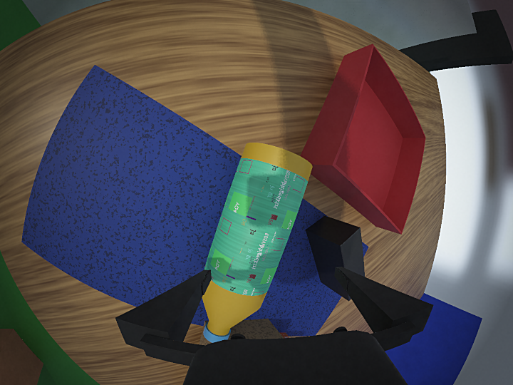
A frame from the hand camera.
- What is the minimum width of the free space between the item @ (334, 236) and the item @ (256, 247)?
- around 6.0 centimeters
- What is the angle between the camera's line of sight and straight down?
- around 26°
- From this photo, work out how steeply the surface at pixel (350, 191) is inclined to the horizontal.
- around 90°
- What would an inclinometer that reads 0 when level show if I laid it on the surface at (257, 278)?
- around 1°
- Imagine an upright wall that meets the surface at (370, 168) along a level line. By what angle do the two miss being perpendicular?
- around 0°
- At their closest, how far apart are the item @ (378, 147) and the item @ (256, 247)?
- around 1.6 centimeters
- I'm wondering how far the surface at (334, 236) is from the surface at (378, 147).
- around 21.0 centimeters
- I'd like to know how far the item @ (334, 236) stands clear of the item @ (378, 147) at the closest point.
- around 3.7 centimeters
